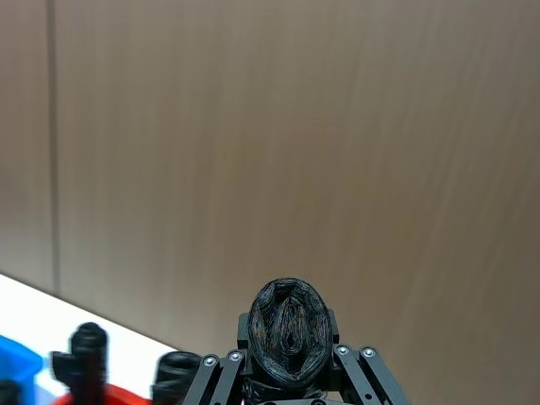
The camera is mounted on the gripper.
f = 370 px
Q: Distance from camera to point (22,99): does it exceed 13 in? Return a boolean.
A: true
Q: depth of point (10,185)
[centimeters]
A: 62.2 cm
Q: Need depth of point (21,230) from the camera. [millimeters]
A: 641 mm
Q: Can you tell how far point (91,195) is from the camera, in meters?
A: 0.570 m
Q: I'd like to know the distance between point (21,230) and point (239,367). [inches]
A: 25.8 in
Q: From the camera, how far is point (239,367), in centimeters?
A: 13.4 cm
